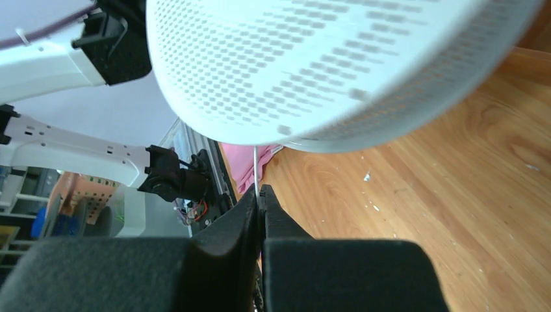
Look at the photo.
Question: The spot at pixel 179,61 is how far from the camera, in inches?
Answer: The spot at pixel 179,61 sits about 5.7 inches away.

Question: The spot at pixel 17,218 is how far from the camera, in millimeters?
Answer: That's 2759 millimeters.

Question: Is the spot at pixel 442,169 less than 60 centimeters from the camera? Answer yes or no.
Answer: Yes.

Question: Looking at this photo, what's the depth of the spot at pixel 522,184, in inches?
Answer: The depth is 10.0 inches.

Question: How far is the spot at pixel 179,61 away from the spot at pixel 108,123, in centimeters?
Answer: My estimate is 74.8 centimeters.

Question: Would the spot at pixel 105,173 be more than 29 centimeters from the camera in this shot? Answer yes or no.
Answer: Yes.

